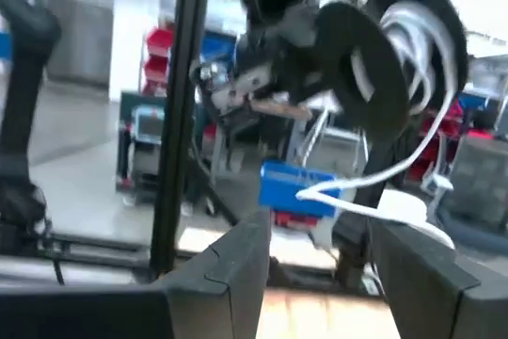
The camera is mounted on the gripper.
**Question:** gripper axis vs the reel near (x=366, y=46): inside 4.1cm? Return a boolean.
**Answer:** false

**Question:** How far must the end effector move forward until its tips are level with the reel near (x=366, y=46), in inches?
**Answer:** ~1.9in

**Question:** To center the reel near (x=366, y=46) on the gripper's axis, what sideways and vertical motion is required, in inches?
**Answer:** 0.8in to the right, then 2.4in up

